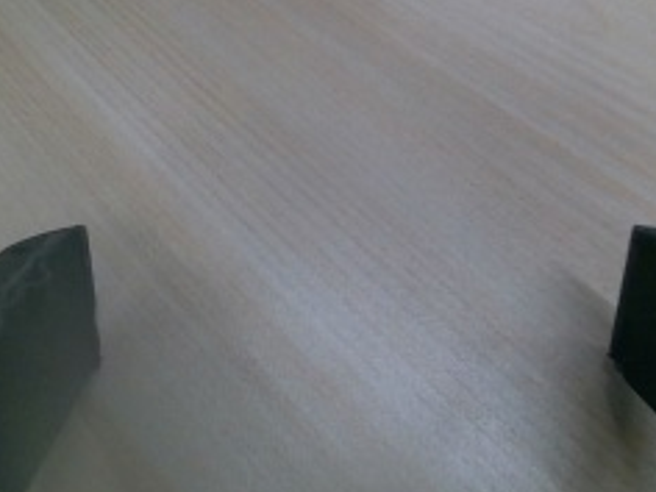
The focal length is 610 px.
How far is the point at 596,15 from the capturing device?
13.7cm

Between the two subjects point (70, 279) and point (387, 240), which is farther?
point (387, 240)

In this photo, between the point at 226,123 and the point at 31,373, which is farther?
the point at 226,123

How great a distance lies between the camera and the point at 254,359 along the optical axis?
101 millimetres

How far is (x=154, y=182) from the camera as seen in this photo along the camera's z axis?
0.375ft

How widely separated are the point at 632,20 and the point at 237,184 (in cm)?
9.7

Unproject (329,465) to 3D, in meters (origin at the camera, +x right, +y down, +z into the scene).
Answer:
(0.000, 0.034, 0.094)

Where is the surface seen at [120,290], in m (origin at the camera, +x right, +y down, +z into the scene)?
(-0.037, 0.008, 0.105)

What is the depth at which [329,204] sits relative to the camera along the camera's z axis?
0.114 meters

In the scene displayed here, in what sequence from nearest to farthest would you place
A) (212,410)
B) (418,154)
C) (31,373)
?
1. (31,373)
2. (212,410)
3. (418,154)

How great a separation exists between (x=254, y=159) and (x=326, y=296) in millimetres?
31

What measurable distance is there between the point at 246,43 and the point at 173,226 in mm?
46

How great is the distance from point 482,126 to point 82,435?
9.3 centimetres

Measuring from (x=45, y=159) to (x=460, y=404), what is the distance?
0.293 ft

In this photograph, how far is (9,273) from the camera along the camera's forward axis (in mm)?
70

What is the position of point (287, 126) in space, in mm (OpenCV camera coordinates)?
(-8, -24, 121)

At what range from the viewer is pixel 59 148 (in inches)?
4.59

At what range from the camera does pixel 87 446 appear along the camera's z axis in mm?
94

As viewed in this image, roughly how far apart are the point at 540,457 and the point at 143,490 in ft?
0.202

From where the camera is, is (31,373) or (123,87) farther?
(123,87)

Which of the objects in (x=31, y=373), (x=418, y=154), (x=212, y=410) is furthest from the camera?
(x=418, y=154)

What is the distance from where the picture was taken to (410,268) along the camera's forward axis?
109 mm

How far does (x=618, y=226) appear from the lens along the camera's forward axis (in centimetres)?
11.4
